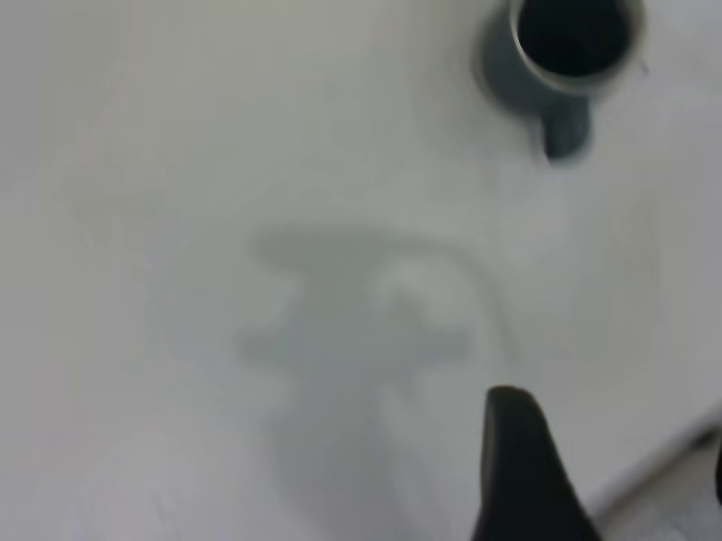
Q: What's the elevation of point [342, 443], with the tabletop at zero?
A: 0.000 m.
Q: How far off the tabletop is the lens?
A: 0.512 m.
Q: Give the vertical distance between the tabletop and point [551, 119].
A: 0.049 m.
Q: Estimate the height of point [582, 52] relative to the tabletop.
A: 0.061 m.
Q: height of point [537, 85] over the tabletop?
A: 0.084 m.
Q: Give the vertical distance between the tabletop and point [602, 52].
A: 0.068 m.
